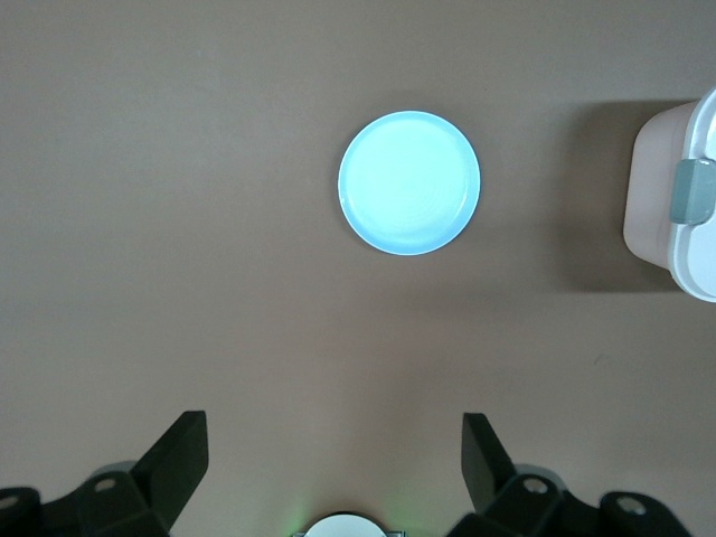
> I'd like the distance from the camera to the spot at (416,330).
About 633 mm from the camera.
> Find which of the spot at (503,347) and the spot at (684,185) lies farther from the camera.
The spot at (503,347) is the farther one.
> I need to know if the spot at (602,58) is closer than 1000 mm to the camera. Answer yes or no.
Yes
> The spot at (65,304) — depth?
Maybe 623 mm.
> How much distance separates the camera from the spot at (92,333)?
Its depth is about 633 mm.
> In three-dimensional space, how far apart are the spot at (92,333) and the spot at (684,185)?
I get 771 mm.
